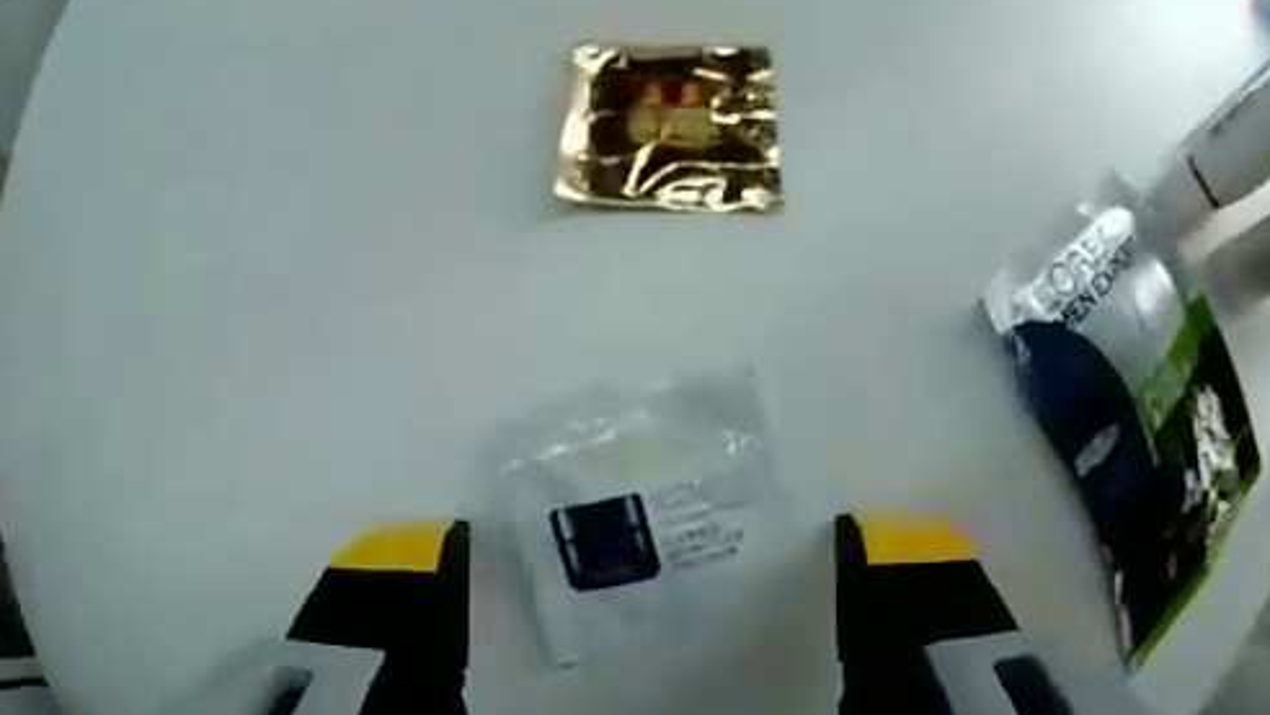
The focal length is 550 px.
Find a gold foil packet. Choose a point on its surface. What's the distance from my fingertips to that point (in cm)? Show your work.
Where the fingertips would meet: pixel (621, 500), depth ≈ 12.4 cm
Gold foil packet: pixel (672, 130), depth ≈ 15.6 cm
Ahead = object depth − fingertip depth = 15.6 − 12.4 = 3.2 cm
Right of the fingertips ≈ 1.4 cm
Down from the fingertips ≈ -9.7 cm
Straight-line distance = √(ahead² + right² + down²) = √(3.2² + 1.4² + (-9.7)²) = 10.3 cm
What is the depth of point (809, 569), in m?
0.12
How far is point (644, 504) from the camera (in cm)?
12.3
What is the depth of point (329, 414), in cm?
13.1
